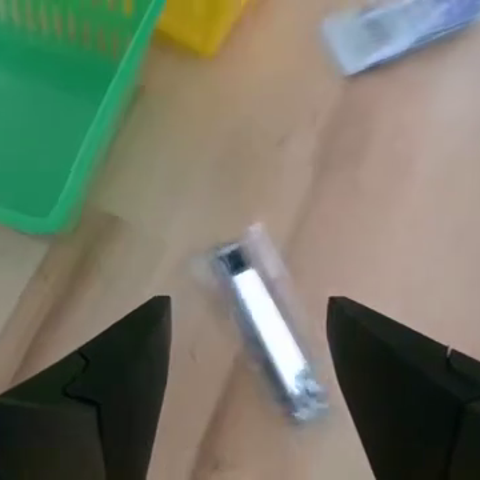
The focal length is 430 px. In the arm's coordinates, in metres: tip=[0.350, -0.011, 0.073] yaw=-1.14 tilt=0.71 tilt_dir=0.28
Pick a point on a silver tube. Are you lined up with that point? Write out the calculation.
Silver tube: at (266, 332)
Spot straight below the gripper: (214, 351)
Error right in the image ≈ 0.021 m
Error up in the image ≈ 0.007 m
Image right, in the arm's axes = (cos(yaw), sin(yaw)) = (cos(-1.14), sin(-1.14)) = (0.418, -0.909)
Image up, in the arm's axes = (-sin(yaw), cos(yaw)) = (0.909, 0.418)
Move = error right × image right + error up × image up = 0.021 × (0.418, -0.909) + 0.007 × (0.909, 0.418) = (0.015, -0.016) m
New position = tip + move = (0.350, -0.011) + (0.015, -0.016) = (0.365, -0.027) m
Length of the move = √(0.015² + (-0.016)²) = 0.022 m
Lined up (within 0.02 m)? 0.022 ≥ 0.02, so no
